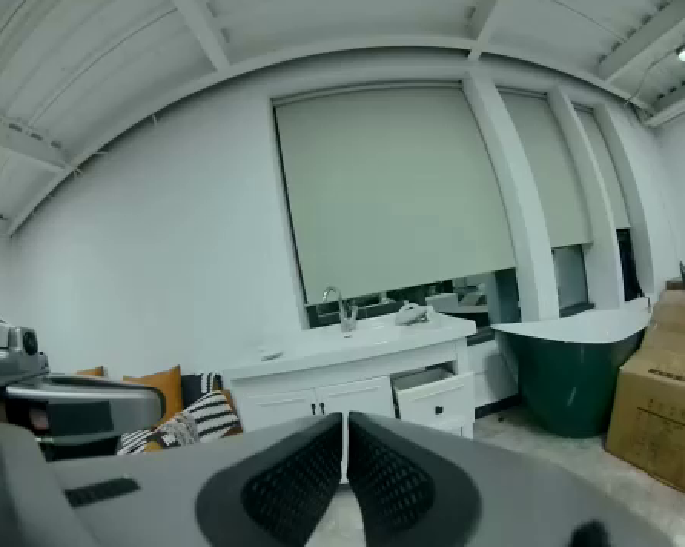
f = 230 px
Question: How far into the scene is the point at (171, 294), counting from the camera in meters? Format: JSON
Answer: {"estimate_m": 1.39}

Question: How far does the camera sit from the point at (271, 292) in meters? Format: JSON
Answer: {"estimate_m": 1.37}

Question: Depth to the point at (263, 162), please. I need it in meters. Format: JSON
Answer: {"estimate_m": 1.46}

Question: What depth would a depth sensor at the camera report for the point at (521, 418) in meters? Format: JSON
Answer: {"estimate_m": 1.09}

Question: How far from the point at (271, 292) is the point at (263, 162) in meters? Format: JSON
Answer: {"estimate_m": 0.87}

